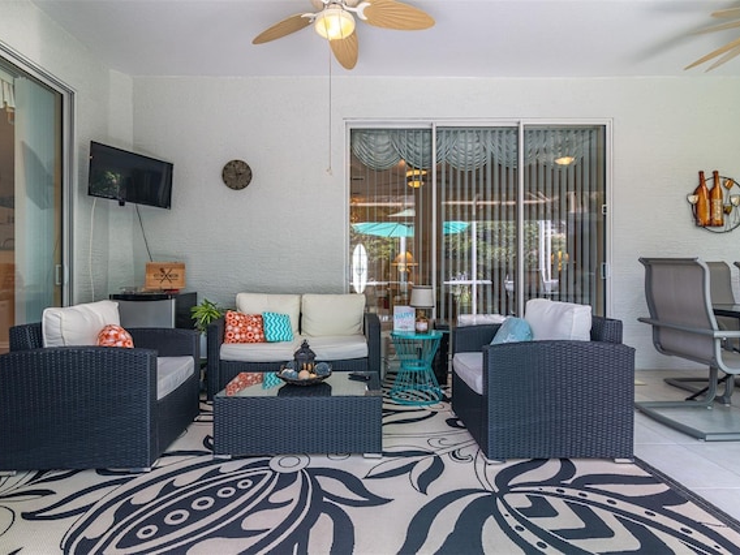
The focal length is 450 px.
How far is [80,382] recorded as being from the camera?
224 cm

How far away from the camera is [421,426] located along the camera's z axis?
9.91 ft

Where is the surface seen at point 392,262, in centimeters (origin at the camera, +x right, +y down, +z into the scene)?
(24, -16, 481)

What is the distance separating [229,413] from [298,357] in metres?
0.51

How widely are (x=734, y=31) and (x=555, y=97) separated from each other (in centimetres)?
146

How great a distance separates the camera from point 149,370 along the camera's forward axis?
2.27m

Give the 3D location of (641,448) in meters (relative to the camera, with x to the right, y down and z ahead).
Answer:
(1.61, 1.02, 2.68)

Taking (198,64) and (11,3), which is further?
(198,64)

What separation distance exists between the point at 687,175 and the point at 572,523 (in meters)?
4.36

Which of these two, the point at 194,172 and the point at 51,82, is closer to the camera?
the point at 51,82

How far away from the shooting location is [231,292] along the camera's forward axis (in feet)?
15.3

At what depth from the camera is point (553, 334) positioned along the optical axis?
271 cm

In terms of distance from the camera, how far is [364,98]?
466 cm

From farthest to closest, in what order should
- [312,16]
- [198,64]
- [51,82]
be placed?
[198,64] > [51,82] > [312,16]

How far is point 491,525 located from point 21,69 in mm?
4267

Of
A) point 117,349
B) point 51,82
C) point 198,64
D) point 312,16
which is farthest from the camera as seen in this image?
point 198,64

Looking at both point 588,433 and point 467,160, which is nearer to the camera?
point 588,433

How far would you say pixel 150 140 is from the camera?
4.64 metres

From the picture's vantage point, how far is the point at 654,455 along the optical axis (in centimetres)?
258

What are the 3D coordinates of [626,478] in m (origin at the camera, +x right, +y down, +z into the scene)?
(1.29, 1.02, 2.28)

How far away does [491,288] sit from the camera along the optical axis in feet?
15.8

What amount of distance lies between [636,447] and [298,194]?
360 centimetres

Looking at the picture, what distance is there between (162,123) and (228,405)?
3.49 meters
